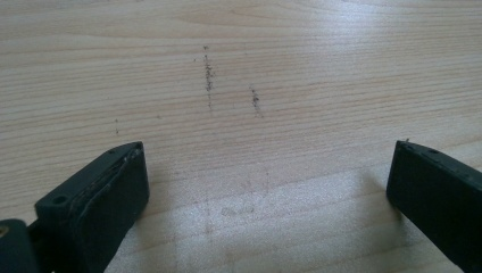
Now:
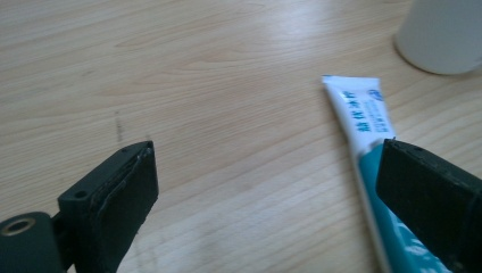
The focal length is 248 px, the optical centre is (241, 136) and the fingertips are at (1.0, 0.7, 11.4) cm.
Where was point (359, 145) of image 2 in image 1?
out of view
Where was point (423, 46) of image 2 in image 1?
out of view
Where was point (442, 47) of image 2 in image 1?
out of view
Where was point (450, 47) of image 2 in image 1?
out of view
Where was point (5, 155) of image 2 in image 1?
[41, 79]
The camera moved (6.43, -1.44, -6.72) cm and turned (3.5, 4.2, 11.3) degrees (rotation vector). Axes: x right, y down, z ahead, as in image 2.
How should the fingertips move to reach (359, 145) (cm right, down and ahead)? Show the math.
Same point in image 1: out of view, so can't triangulate
Depth ≈ 15.7 cm
Right of the camera = (x - centre x) · depth / focal length = (359 - 241) · 15.7 / 248 = 7.5 cm
Down from the camera = (y - centre y) · depth / focal length = (145 - 136) · 15.7 / 248 = 0.6 cm
Offset = (right, down, depth) - fingertips = (7.5, 0.6, 15.7) - (1.0, 0.7, 11.4) = (6.5, -0.1, 4.3) cm
Would closing now pinch that exact spot? no
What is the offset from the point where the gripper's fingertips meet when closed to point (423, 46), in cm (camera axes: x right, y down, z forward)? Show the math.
Same point in image 1: out of view, so can't triangulate
Depth ≈ 19.4 cm
Right of the camera ≈ 14.5 cm
Down from the camera ≈ -7.2 cm
Offset = (right, down, depth) - fingertips = (14.5, -7.2, 19.4) - (1.0, 0.7, 11.4) = (13.5, -7.9, 8.0) cm
Would closing now pinch that exact spot? no
